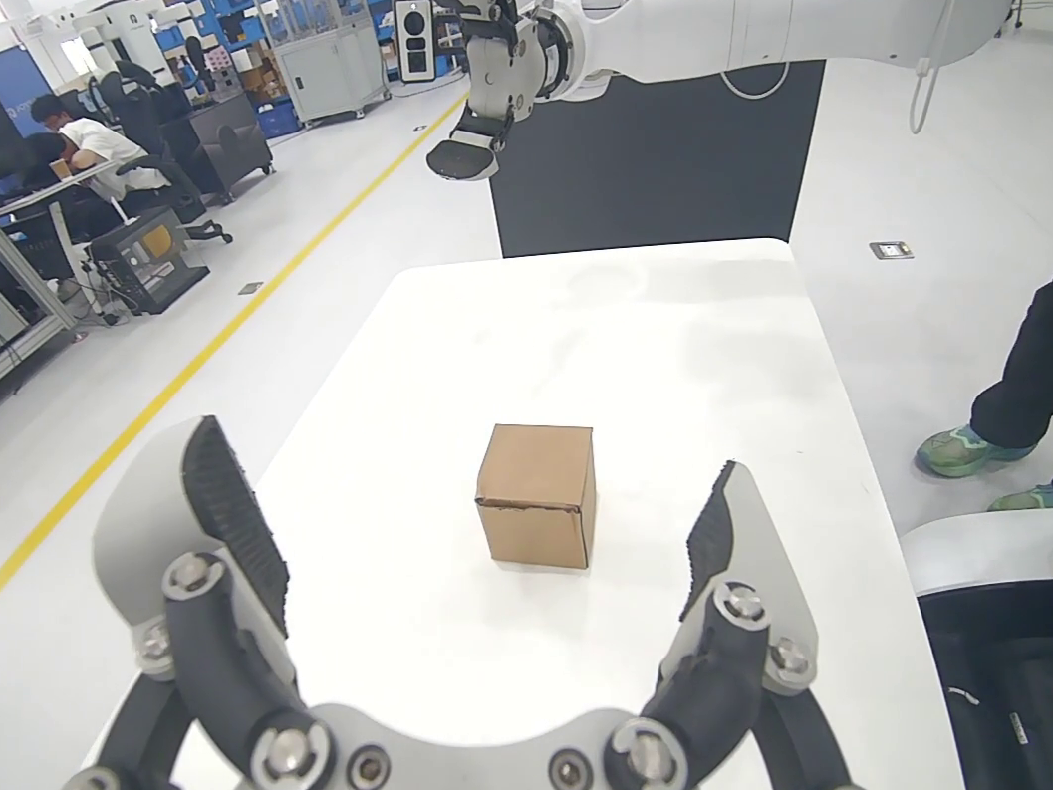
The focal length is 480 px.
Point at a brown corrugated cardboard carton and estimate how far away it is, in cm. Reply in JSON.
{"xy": [536, 481], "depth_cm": 35.4}
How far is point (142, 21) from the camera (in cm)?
343.4
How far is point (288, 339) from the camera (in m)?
2.124
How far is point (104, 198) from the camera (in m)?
2.665
